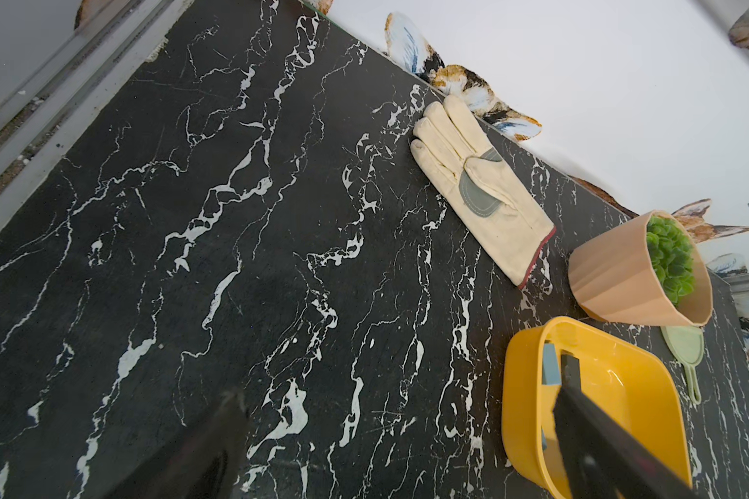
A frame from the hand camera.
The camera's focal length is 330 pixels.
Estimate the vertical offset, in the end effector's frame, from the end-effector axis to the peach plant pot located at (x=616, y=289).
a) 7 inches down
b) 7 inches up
a
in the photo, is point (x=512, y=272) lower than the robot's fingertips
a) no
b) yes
a
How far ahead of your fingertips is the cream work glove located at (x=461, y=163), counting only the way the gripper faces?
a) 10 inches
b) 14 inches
b
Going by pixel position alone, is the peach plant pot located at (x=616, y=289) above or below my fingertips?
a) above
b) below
a
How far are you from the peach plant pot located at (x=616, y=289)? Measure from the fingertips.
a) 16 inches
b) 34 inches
a
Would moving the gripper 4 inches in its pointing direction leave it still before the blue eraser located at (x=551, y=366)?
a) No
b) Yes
b
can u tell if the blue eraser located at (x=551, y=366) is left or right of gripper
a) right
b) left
a
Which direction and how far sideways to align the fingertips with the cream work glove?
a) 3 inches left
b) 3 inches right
b
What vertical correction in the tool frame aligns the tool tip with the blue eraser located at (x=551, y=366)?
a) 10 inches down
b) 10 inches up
a
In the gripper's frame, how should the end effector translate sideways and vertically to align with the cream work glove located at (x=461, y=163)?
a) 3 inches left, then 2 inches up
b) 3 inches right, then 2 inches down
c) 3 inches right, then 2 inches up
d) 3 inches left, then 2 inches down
b
